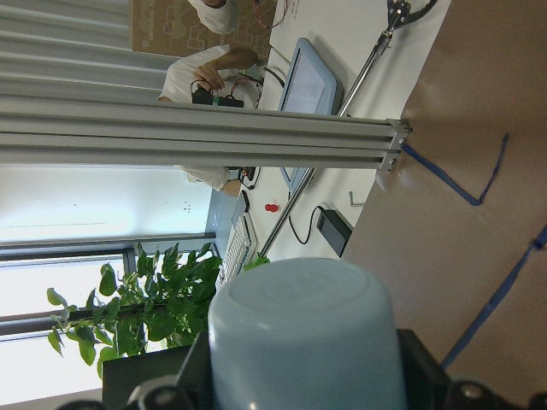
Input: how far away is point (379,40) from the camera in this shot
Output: 64.6 cm
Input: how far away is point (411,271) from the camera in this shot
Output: 53.1 cm
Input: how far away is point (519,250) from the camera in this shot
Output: 39.6 cm
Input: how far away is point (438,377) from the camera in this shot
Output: 11.6 cm
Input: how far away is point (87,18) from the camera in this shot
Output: 282.3 cm
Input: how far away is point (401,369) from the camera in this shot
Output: 12.6 cm
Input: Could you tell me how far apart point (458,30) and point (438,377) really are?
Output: 45.1 cm
